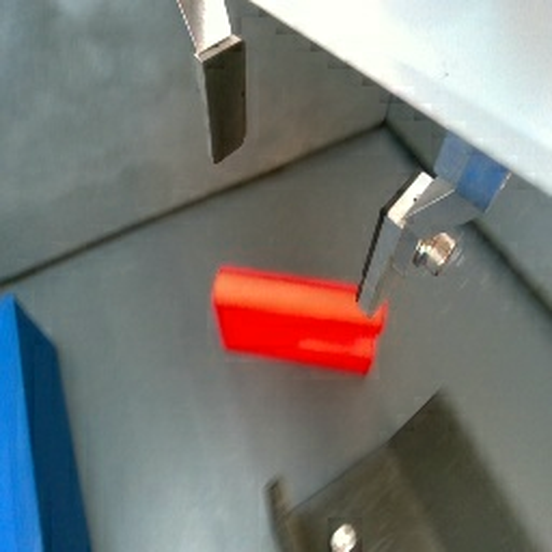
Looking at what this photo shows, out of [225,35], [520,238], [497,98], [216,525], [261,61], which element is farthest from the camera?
[261,61]

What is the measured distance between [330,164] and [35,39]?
0.845ft

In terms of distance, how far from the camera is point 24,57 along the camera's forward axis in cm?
25.7

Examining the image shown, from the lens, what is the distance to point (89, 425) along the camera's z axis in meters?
0.220

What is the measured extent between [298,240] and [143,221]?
0.447 feet

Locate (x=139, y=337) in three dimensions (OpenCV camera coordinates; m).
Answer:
(-0.097, 0.033, 0.250)

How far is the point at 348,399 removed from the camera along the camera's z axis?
22.2 cm

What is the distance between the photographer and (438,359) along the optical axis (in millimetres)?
233

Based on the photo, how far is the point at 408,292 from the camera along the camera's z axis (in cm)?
25.9

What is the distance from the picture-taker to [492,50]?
2.39 inches

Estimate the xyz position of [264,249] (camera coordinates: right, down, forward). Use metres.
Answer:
(-0.005, -0.019, 0.285)

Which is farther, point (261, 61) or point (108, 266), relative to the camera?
point (261, 61)

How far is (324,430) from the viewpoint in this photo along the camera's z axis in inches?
8.40

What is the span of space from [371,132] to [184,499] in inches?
12.11

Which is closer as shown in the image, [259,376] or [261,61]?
[259,376]

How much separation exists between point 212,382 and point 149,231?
128mm

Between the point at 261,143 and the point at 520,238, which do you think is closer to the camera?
the point at 520,238

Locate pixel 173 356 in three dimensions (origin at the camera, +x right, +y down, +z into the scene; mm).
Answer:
(-69, 42, 241)

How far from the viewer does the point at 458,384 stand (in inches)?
8.81

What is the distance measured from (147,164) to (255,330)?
0.155 m

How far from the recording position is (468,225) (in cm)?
28.9

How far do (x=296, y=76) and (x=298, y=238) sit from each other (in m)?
0.120

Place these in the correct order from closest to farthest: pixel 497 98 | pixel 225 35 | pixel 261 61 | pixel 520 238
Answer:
pixel 497 98, pixel 225 35, pixel 520 238, pixel 261 61
